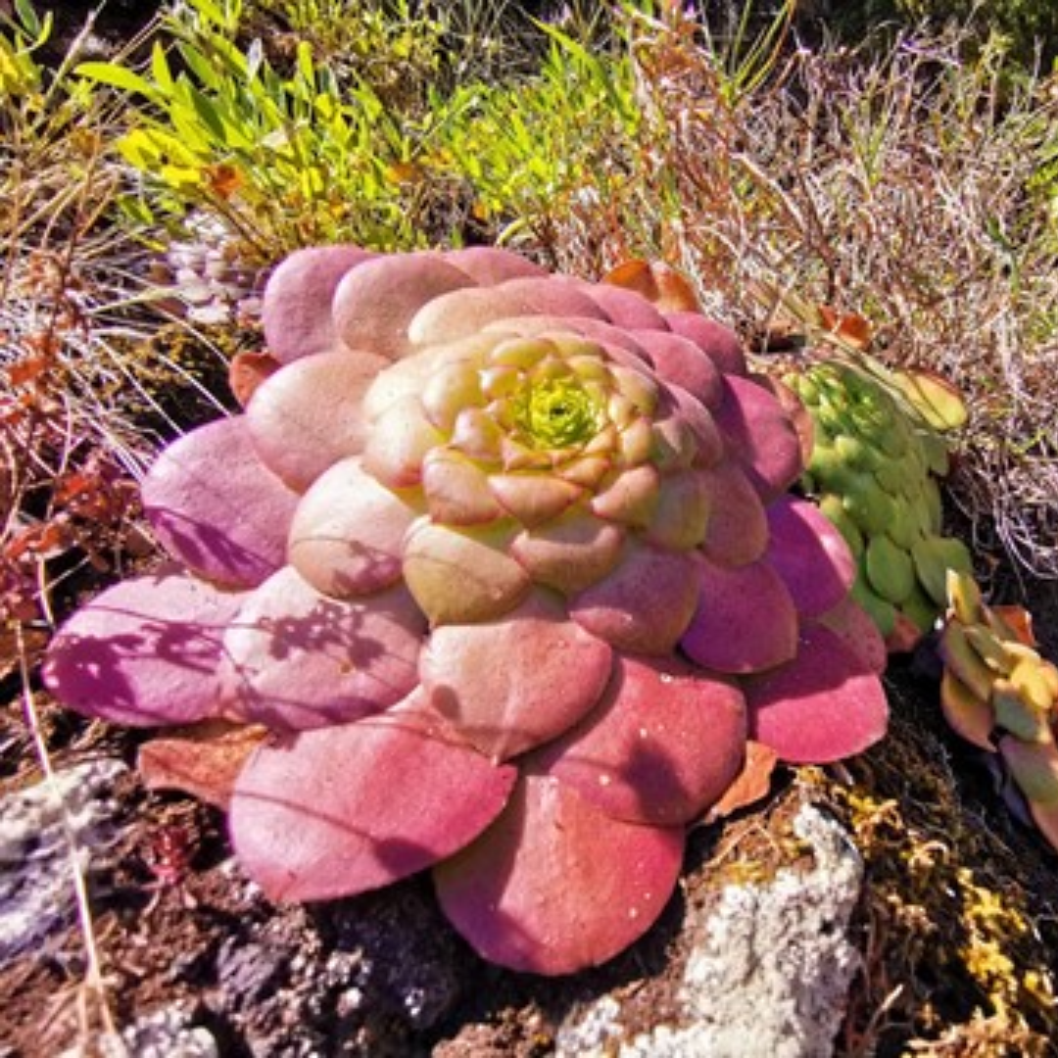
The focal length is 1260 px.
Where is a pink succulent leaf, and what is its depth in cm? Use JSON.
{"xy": [362, 803], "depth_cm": 31.1}
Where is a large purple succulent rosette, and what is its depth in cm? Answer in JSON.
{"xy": [486, 595], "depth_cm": 33.4}
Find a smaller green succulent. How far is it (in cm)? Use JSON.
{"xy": [886, 483], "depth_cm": 46.6}
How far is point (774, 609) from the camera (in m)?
0.360
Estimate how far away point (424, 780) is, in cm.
31.7
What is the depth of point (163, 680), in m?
0.328
